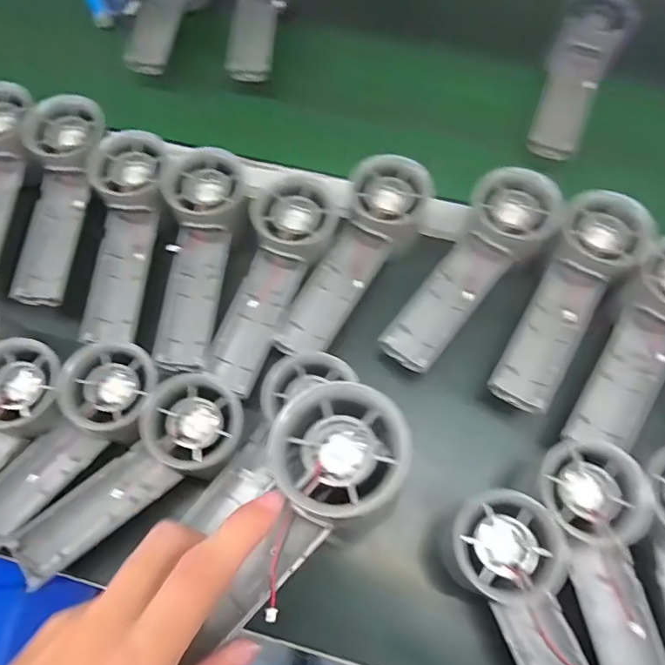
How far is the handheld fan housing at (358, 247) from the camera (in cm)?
34.7
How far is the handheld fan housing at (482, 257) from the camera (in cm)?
35.1
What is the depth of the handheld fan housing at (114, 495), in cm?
30.2
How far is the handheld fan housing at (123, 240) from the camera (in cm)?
37.4
